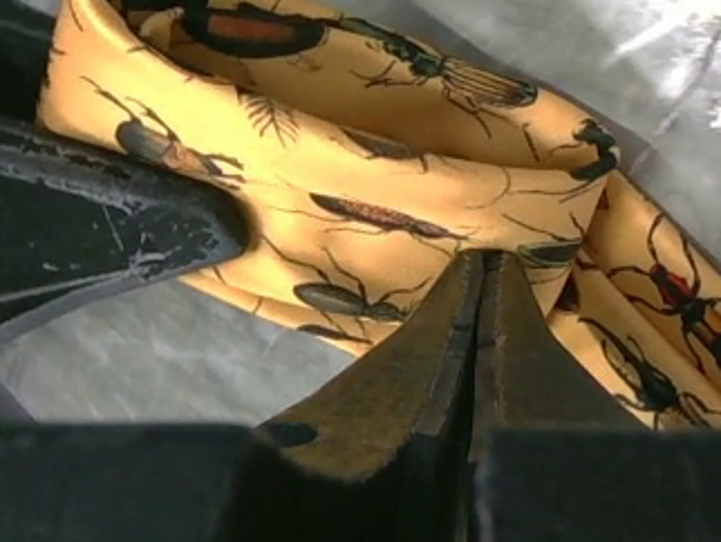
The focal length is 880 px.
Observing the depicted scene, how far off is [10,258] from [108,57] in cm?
4.2

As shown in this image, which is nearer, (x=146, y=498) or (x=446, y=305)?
(x=146, y=498)

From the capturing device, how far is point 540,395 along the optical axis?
0.086 metres

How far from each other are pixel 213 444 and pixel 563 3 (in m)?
0.119

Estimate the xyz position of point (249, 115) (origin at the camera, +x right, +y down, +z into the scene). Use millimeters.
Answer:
(-15, -22, 125)

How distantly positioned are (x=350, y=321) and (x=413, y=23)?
0.181 feet

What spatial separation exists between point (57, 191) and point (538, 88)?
76 millimetres

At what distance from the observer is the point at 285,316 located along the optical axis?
0.523 ft

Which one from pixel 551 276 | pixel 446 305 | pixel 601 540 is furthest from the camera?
pixel 551 276

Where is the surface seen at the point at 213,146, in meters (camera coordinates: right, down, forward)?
(-0.021, -0.018, 0.131)

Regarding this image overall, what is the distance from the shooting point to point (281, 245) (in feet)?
0.476

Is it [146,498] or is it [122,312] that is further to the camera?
[122,312]

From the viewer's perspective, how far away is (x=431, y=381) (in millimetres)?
92

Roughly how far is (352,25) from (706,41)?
55 millimetres

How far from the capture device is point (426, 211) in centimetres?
13.0

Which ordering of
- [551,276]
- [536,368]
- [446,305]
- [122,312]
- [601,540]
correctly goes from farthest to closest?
1. [122,312]
2. [551,276]
3. [446,305]
4. [536,368]
5. [601,540]

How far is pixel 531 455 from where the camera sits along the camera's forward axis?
0.034 m

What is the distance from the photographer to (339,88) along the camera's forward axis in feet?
0.446

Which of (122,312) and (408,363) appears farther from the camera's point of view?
(122,312)

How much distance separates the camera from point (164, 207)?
13.9 cm

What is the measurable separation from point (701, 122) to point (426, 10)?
55 millimetres

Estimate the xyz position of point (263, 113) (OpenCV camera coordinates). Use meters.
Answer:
(-0.013, -0.022, 0.125)

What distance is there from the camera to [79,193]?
0.138 meters
